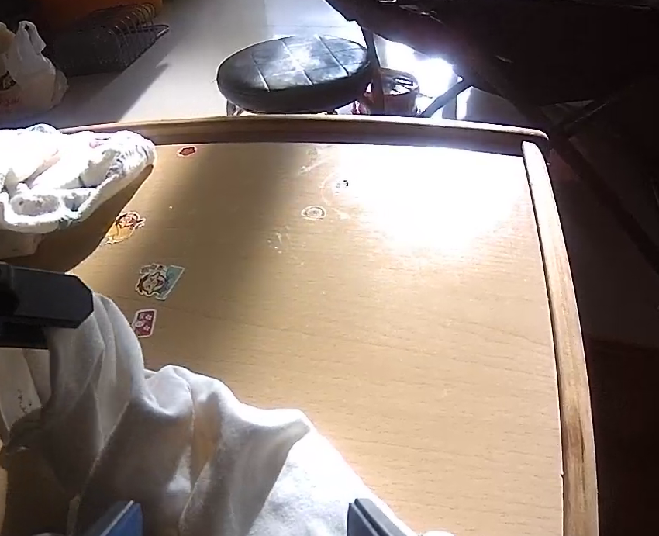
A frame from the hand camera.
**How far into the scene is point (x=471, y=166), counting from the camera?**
about 0.413 metres

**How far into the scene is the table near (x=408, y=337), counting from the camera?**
about 0.300 metres

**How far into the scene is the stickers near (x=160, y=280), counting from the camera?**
about 0.343 metres

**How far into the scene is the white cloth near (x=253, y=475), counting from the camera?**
about 0.197 metres

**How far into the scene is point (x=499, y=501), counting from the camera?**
about 0.230 metres

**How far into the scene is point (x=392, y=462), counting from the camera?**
about 0.247 metres

